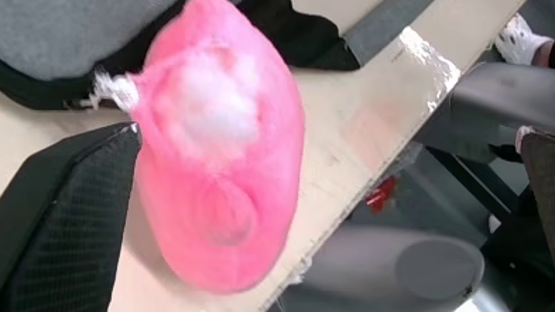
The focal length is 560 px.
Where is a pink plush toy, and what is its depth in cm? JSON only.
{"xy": [213, 100], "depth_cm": 16.2}
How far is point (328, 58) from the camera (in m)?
0.267
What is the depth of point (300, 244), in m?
0.232
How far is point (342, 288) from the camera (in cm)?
42.9
